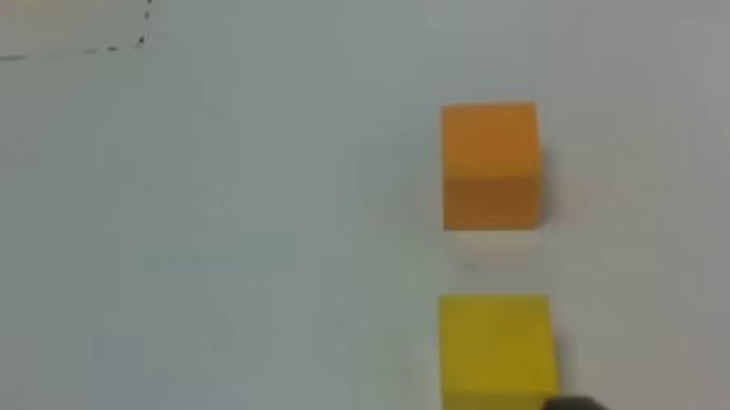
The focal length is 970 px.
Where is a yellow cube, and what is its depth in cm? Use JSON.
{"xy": [500, 364], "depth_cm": 35.2}
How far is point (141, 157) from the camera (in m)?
0.496
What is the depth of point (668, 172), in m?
0.444
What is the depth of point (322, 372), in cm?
40.4
